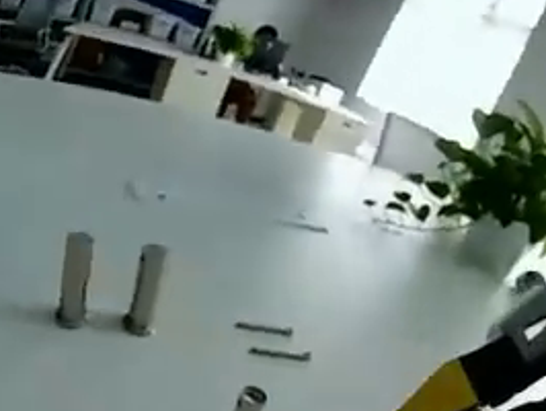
Looking at the point at <196, 266> and the point at <536, 87>, the camera sits closer to the point at <196, 266>.
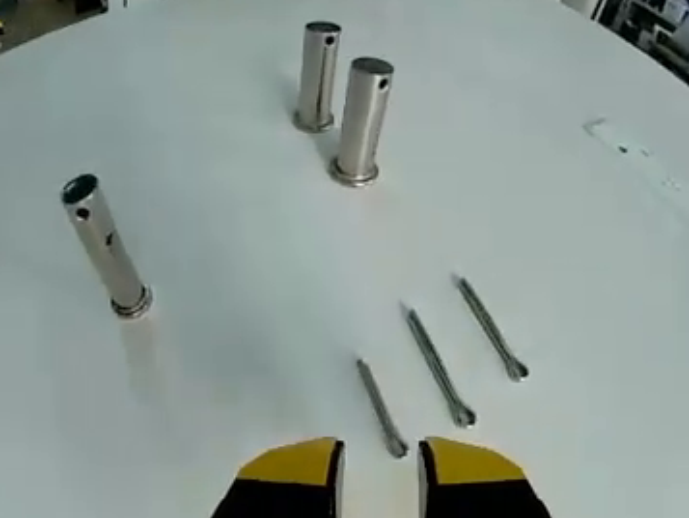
Looking at the point at <496, 115> and the point at <273, 273>, the camera sits closer to the point at <273, 273>.
